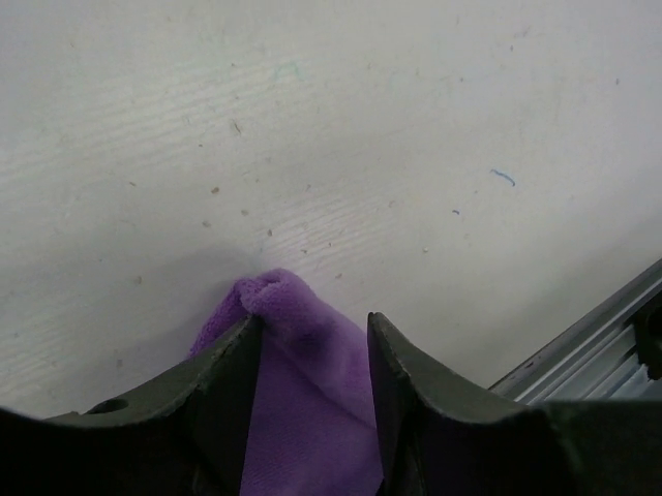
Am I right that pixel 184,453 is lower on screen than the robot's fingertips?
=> yes
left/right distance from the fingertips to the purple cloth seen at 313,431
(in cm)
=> 0.4 cm to the left
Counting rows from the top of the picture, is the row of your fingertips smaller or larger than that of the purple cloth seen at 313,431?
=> smaller
